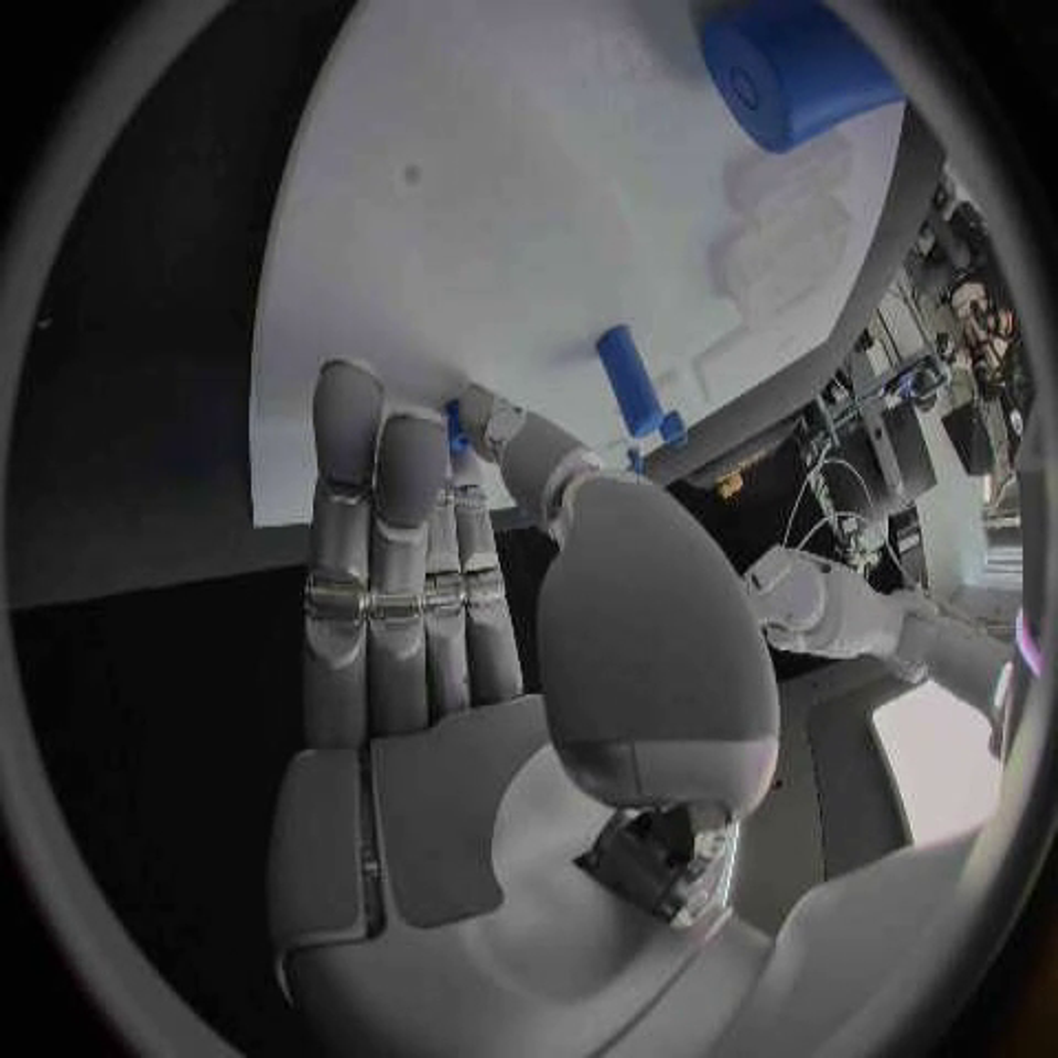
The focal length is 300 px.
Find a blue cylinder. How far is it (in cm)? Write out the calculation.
Position in the image: (627, 373)
Edges: (610, 328), (650, 433)
Size in pixels = √((650 - 610)² + (433 - 328)²) = 112 px
True size ≈ 4.0 cm
Distance = focal length × true size / size in pixels = 300 × 4.0 / 112 = 10.7 cm
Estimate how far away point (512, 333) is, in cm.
10.8
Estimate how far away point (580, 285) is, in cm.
9.7
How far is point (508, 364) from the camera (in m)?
0.124
